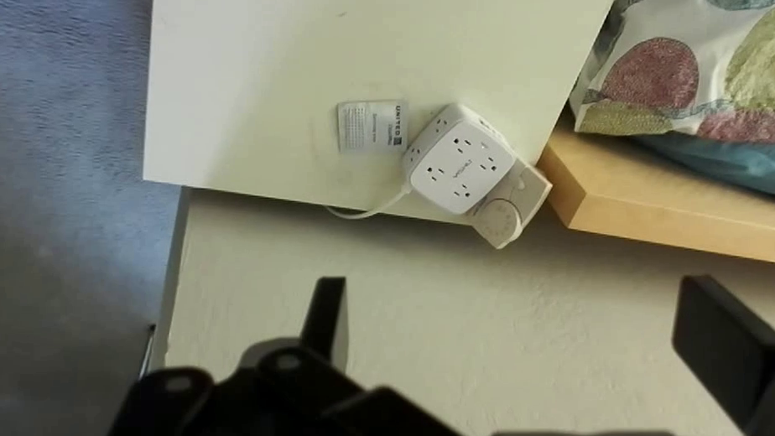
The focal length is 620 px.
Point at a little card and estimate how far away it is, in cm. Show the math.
Location: (366, 125)
Edge pixels: (337, 127), (406, 125)
Size in pixels = sqrt((406 - 337)^2 + (127 - 125)^2) = 69 px
Physical size: about 7.8 cm
Distance = focal length * physical size / size in pixels = 620 * 7.8 / 69 = 70.1 cm
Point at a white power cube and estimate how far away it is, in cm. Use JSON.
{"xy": [456, 165], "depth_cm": 71.4}
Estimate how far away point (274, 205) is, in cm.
76.5
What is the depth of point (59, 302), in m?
1.648
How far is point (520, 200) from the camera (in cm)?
73.0
